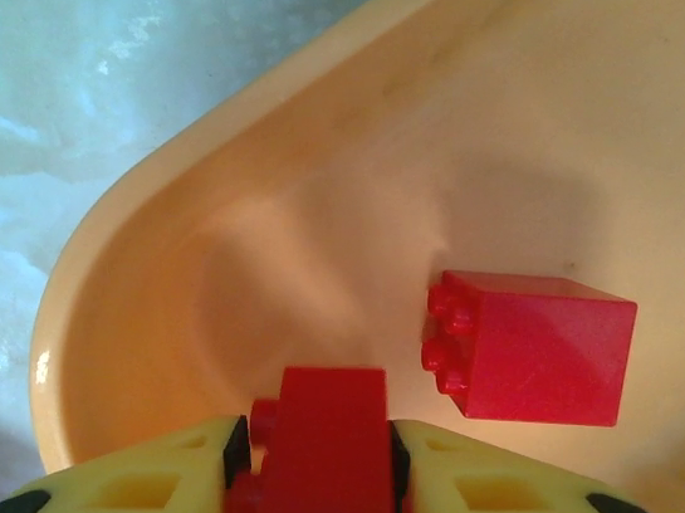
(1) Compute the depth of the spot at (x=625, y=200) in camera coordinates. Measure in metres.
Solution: 0.150 metres.
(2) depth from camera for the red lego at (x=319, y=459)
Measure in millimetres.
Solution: 80 millimetres.
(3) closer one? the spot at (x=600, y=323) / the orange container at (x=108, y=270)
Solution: The orange container at (x=108, y=270).
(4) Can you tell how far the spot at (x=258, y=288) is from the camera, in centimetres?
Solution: 14.3 centimetres.
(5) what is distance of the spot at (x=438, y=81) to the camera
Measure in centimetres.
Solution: 13.8 centimetres.
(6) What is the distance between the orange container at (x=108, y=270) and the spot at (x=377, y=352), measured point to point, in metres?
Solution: 0.089 metres.
